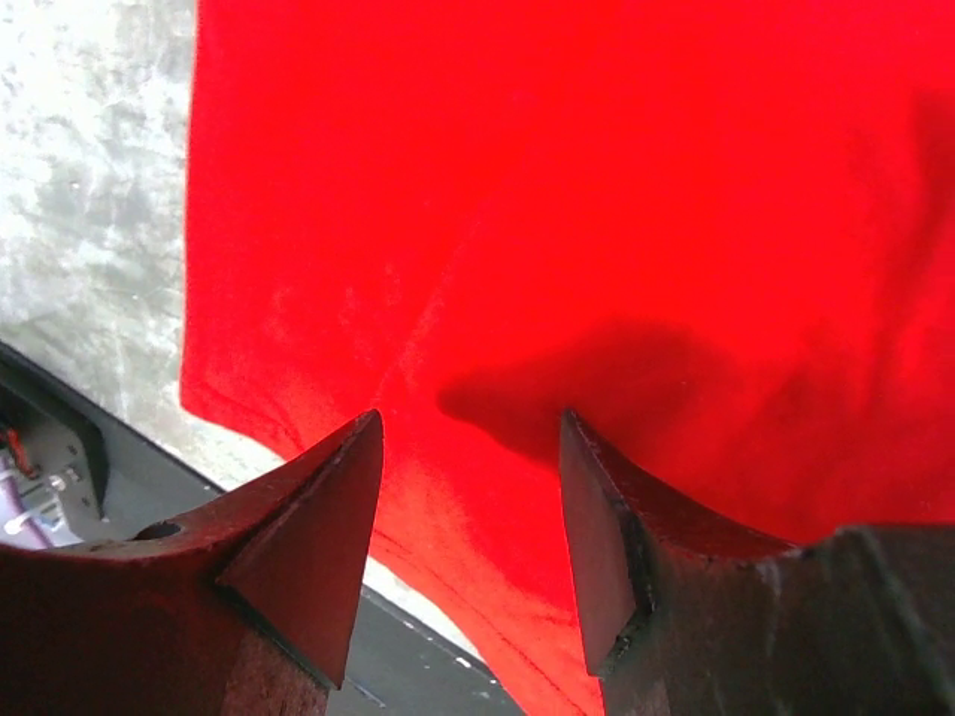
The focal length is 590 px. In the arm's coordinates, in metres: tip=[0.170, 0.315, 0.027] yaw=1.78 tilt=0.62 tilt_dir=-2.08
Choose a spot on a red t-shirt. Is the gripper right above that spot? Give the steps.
Red t-shirt: at (664, 220)
Where the gripper would land: (487, 409)
Error right in the picture ~ 0.037 m
Error up in the picture ~ 0.053 m
Picture right, in the arm's axes = (cos(yaw), sin(yaw)) = (cos(1.78), sin(1.78)) = (-0.208, 0.978)
Picture up, in the arm's axes = (-sin(yaw), cos(yaw)) = (-0.978, -0.208)
Move = error right * picture right + error up * picture up = 0.037 * (-0.208, 0.978) + 0.053 * (-0.978, -0.208) = (-0.060, 0.025) m
New position = tip + move = (0.170, 0.315) + (-0.060, 0.025) = (0.110, 0.340) m
Length of the move = sqrt((-0.060)**2 + 0.025**2) = 0.065 m
Lined up (within 0.02 m)? 0.065 >= 0.02, so no
